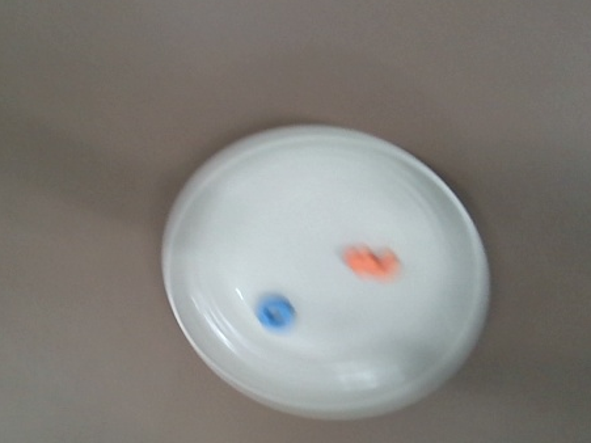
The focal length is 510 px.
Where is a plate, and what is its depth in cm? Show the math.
Pixel: (328, 274)
Opposite edges: (164, 272), (488, 272)
Span in the image = 488 - 164 = 324 px
Real span ~ 19.9 cm
Depth = focal length * real span / span in the image = 510 * 19.9 / 324 = 31.3 cm
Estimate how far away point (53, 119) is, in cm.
33.0
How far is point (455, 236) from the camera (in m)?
0.295
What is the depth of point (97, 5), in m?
0.291
